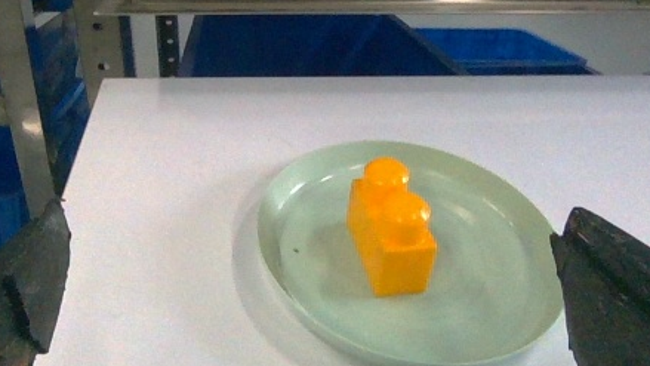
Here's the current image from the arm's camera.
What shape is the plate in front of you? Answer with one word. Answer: Round
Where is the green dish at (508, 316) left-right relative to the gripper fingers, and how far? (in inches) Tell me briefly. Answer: 5.1 in to the right.
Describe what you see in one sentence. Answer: An orange block with two rounded studs on top sits on a pale green plate on a white table, with dark gripper fingers at both sides and blue bins on metal shelving in the background.
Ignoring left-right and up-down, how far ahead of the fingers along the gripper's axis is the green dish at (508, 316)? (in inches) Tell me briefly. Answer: 5.7 in ahead.
